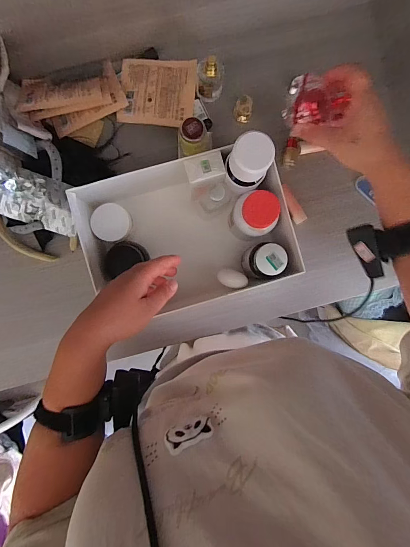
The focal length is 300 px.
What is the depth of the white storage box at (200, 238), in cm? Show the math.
Opposite edges: (86, 259), (286, 204)
Actual size ~ 31.5 cm
Size in the image = sqrt((286 - 86)**2 + (259 - 204)**2) = 207 px
Depth = focal length * actual size / size in the image = 300 * 31.5 / 207 = 45.7 cm
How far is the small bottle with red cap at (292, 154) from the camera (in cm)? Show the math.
Opposite edges: (296, 137), (287, 167)
Actual size ~ 5.4 cm
Size in the image = sqrt((296 - 287)**2 + (167 - 137)**2) = 31 px
Depth = focal length * actual size / size in the image = 300 * 5.4 / 31 = 52.3 cm
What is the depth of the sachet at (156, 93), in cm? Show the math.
Opposite edges: (120, 81), (196, 81)
Actual size ~ 12.6 cm
Size in the image = 196 - 120 = 76 px
Depth = focal length * actual size / size in the image = 300 * 12.6 / 76 = 49.7 cm
